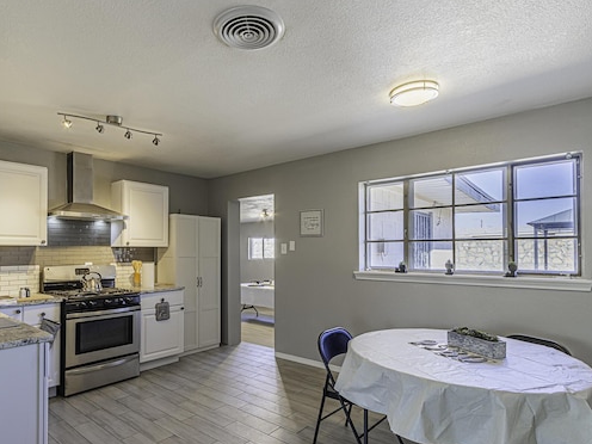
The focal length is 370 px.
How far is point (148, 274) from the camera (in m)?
4.61
